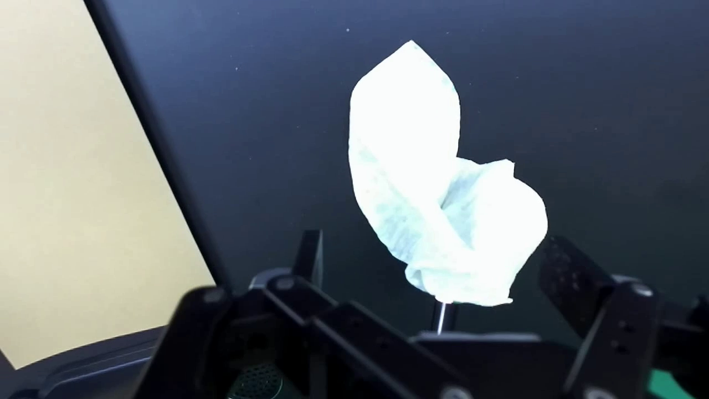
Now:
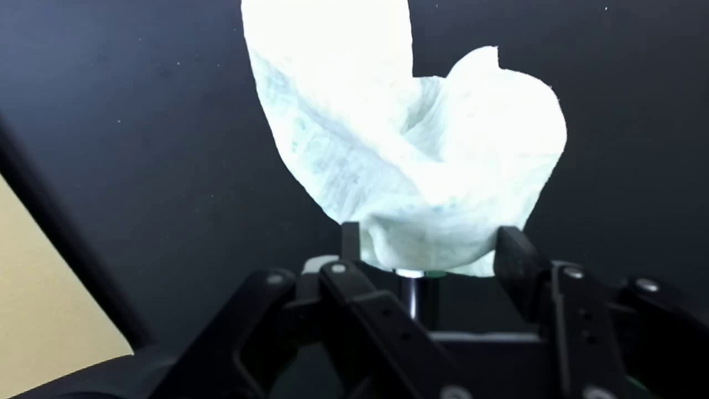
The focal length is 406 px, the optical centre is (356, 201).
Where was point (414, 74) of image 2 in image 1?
[457, 155]
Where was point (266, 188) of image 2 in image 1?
[340, 215]
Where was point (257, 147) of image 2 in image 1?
[339, 186]
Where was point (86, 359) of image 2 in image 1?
hidden
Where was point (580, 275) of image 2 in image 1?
on the gripper
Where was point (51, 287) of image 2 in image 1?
[180, 261]
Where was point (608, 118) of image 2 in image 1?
[588, 199]
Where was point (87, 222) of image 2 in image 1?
[213, 220]
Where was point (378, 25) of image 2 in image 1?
[438, 124]
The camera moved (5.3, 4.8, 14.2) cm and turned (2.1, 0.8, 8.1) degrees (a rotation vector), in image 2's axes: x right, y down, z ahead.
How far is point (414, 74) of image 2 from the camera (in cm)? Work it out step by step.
Same point in image 1: (457, 155)
Lens distortion: small
Without the rotation = (457, 155) rotated by (-2.1, -0.8, -8.1) degrees = (444, 157)
Parallax in y = 157 - 74 = 83 px
Pixels from centre = 157 - 201 = -44 px
Depth = (focal length * move down - pixels from centre * move ahead) / parallax = (406 * 4.8 - (-44) * 14.2) / 83 = (1948.8 - (-624.8)) / 83 = 2573.6 / 83 = 31.0 cm
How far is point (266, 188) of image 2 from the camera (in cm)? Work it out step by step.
Same point in image 1: (340, 215)
Lens distortion: small
Without the rotation = (340, 215) rotated by (-2.1, -0.8, -8.1) degrees = (337, 232)
Parallax in x = 337 - 266 = 71 px
Pixels from centre = 337 - 356 = -19 px
Depth = (focal length * move right - pixels from centre * move ahead) / parallax = (406 * 5.3 - (-19) * 14.2) / 71 = (2151.8 - (-269.8)) / 71 = 2421.6 / 71 = 34.1 cm
